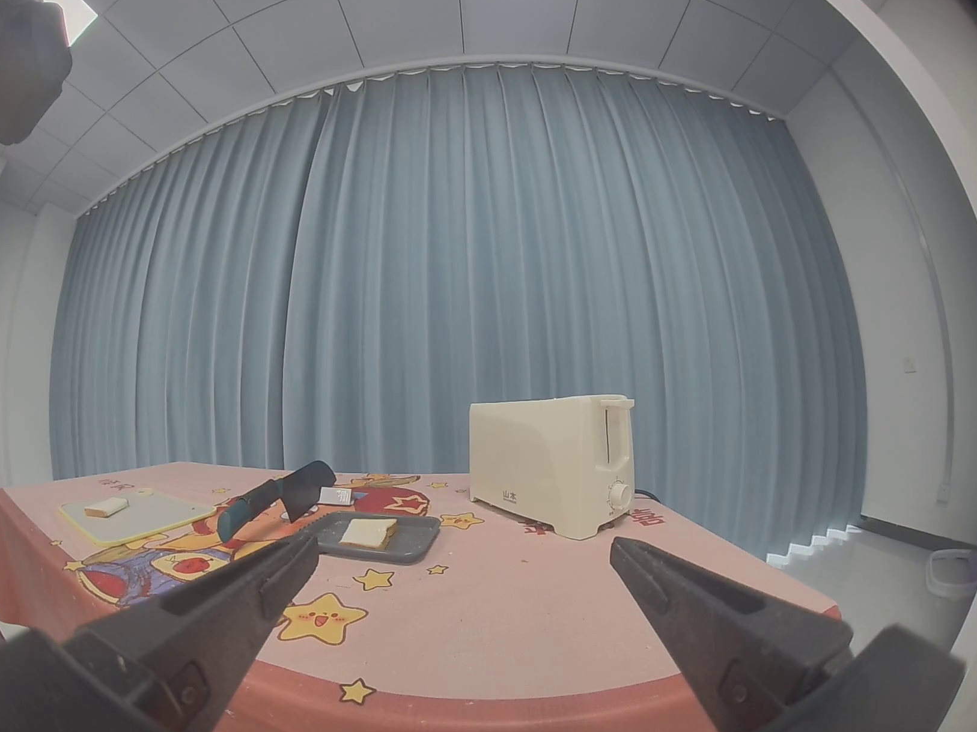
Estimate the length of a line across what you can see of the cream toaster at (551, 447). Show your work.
True size ≈ 15.0 cm
Edges: (551, 399), (552, 526)
Size in pixels = √((552 − 551)² + (526 − 399)²) = 127 px
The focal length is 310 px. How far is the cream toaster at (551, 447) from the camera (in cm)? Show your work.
Depth = focal length × true size ÷ size in pixels = 310 × 15.0 ÷ 127 = 36.6 cm
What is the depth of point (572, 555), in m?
0.28
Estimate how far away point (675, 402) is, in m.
1.15
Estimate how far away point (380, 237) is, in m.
1.26
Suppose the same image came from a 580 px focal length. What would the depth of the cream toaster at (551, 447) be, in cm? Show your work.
Depth = focal length × true size ÷ size in pixels = 580 × 15.0 ÷ 127 = 68.5 cm
